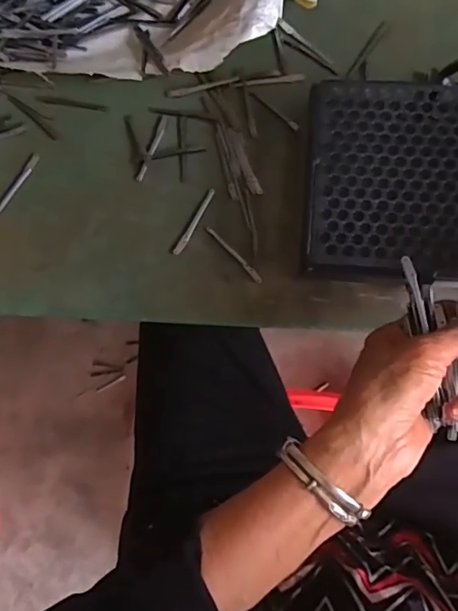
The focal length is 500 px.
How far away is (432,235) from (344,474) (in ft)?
0.608

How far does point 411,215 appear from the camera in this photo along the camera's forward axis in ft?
1.193

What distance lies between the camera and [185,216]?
45.0cm

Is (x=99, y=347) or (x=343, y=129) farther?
(x=99, y=347)

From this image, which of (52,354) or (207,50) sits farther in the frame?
(52,354)

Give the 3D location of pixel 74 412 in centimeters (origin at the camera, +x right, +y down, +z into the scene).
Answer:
(-32.2, 22.1, 105.2)

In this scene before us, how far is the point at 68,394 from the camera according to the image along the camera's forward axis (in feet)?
3.446

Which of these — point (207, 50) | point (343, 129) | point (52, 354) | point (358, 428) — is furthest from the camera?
point (52, 354)

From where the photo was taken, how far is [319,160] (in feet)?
1.225

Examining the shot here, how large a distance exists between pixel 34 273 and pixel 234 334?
0.218 metres

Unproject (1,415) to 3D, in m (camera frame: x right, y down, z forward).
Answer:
(-0.477, 0.230, 1.059)

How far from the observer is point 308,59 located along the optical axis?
45.5cm

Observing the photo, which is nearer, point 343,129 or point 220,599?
point 220,599

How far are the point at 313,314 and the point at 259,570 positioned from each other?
0.205m

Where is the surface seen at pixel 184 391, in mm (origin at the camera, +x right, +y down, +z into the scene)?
(-48, 92, 542)

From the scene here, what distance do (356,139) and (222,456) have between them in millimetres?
342

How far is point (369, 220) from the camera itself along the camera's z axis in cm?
36.4

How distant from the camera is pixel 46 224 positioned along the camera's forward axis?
0.460 meters

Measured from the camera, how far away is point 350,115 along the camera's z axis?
37.5cm

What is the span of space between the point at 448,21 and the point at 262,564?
48.4 cm

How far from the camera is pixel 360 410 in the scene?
0.282m

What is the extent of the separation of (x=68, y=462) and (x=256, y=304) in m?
0.777

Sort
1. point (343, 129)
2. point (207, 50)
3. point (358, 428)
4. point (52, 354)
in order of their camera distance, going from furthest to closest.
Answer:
point (52, 354)
point (207, 50)
point (343, 129)
point (358, 428)
